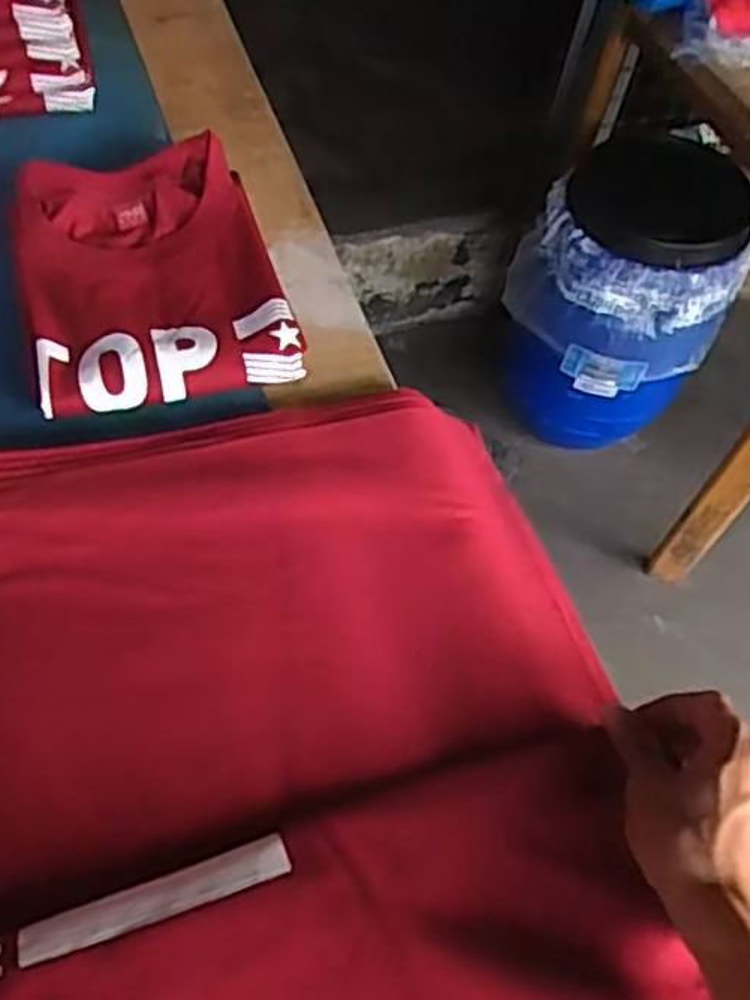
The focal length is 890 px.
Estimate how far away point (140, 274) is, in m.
0.650
